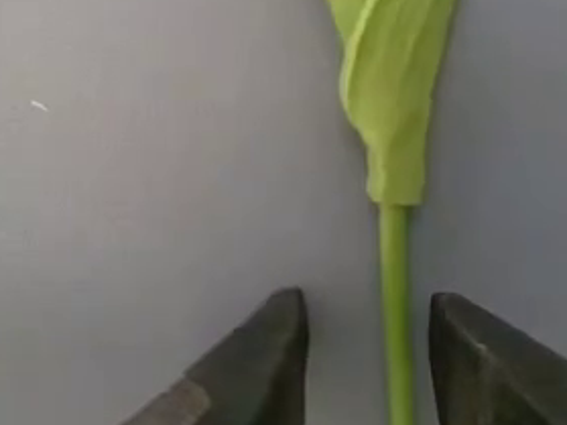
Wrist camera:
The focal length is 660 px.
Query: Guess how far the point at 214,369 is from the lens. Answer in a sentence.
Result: It's roughly 7.6 cm from the lens.
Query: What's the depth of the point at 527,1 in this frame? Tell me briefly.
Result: Approximately 10.2 cm.
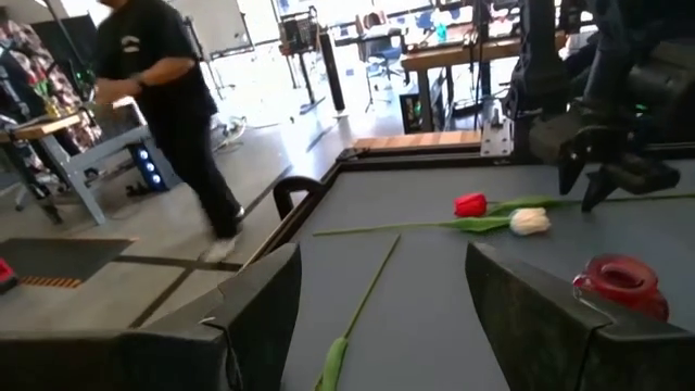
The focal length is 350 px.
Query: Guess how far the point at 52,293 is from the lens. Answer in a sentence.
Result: It's roughly 205.7 cm from the lens.
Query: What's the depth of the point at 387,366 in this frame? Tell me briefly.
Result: Approximately 33.5 cm.
